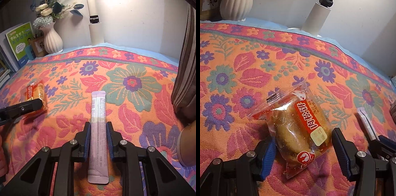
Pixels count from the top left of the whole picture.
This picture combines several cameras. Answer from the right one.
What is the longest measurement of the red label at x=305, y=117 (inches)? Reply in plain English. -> Based on the photo, the length of the red label at x=305, y=117 is estimated at 1.1 inches.
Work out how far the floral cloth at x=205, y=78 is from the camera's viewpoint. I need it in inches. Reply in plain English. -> The floral cloth at x=205, y=78 has a depth from the camera of 4.6 inches.
